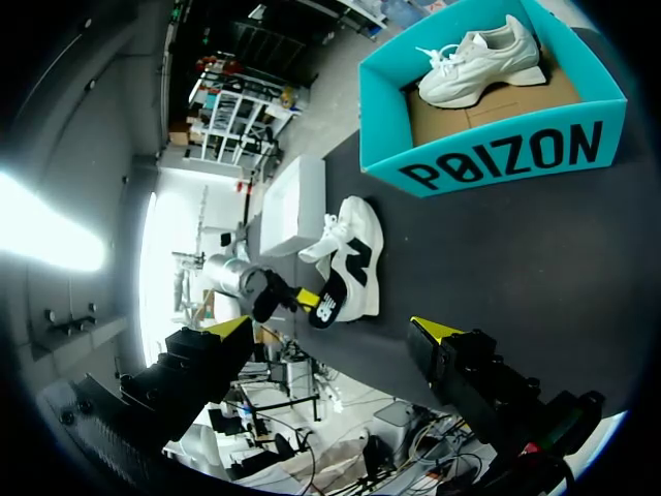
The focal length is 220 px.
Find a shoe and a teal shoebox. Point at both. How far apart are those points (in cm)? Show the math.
Shoe: pixel (347, 252), depth ~ 45.4 cm
Teal shoebox: pixel (497, 142), depth ~ 17.3 cm
Difference across the image ~ 20.2 cm
Depth difference = 45.4 - 17.3 = 28.1 cm
Straight-line distance = sqrt(difference across the image**2 + depth difference**2) = sqrt(20.2**2 + 28.1**2) = 34.6 cm
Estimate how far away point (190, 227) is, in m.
3.99
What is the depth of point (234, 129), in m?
3.64
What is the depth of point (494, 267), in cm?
27.2
